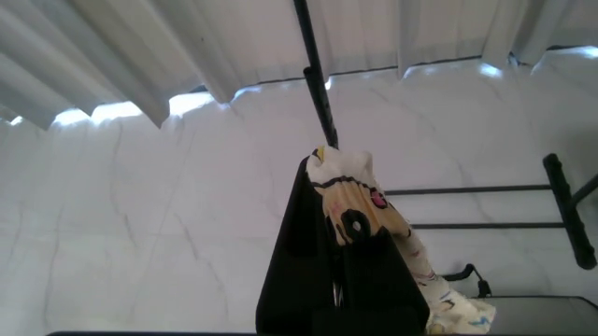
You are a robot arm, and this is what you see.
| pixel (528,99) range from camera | 1.27 meters. |
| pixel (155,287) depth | 1.27 meters. |
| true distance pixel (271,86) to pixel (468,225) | 1.19 meters. |
